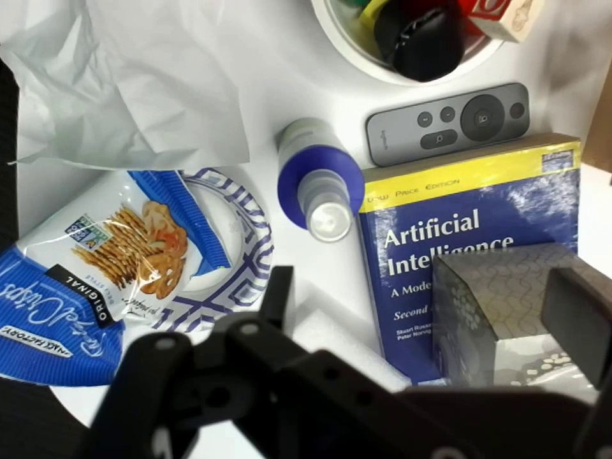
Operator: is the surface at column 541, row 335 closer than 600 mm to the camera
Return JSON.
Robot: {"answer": true}
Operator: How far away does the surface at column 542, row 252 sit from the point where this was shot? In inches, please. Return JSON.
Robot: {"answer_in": 14.6}
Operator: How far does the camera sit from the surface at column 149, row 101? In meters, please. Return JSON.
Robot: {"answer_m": 0.317}
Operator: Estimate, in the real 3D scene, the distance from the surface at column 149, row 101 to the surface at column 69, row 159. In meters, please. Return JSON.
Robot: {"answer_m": 0.076}
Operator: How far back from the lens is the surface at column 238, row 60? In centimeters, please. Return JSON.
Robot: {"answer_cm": 36.7}
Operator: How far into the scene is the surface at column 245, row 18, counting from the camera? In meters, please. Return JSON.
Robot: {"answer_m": 0.357}
